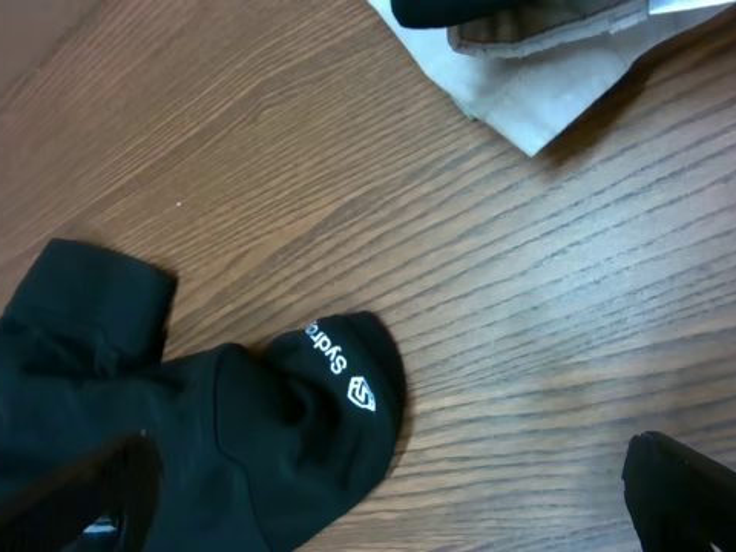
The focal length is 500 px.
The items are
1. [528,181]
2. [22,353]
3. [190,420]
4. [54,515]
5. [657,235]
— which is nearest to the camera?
[54,515]

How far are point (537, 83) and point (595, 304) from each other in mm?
101

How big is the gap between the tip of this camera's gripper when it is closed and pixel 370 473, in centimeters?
18.0

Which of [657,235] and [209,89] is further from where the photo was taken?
[209,89]

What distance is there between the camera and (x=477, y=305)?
9.79 inches

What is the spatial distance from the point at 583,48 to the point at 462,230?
0.101 meters

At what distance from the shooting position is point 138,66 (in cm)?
38.6

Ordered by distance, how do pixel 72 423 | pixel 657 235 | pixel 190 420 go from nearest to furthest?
pixel 657 235 → pixel 190 420 → pixel 72 423

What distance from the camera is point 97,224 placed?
15.75 inches

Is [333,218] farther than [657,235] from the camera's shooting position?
Yes

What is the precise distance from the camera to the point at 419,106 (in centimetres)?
27.0

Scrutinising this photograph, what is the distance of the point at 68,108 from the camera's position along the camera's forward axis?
42.8 centimetres

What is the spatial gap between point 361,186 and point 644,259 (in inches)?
5.97

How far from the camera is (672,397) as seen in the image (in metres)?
0.205

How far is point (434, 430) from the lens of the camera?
10.09 inches

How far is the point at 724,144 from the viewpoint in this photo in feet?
0.659

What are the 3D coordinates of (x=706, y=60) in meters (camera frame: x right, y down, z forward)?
(0.146, -0.093, 0.205)

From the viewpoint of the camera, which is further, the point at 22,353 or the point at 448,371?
the point at 22,353

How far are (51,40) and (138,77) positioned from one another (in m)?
0.126

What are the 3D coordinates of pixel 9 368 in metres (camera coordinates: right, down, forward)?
(-0.256, 0.067, 0.366)

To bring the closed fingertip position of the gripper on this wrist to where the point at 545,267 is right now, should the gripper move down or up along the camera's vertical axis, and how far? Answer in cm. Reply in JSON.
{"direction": "up", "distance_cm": 3.8}

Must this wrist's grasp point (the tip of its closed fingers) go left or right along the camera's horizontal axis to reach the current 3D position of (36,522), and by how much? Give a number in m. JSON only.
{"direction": "left", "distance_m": 0.047}

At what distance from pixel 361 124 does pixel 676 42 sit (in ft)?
0.526

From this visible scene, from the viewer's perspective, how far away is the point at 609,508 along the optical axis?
215 mm

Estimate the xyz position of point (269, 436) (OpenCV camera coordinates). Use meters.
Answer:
(-0.051, 0.083, 0.260)

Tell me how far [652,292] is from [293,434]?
0.603 ft

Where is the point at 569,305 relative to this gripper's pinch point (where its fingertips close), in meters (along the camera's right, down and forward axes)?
(0.090, -0.020, 0.133)
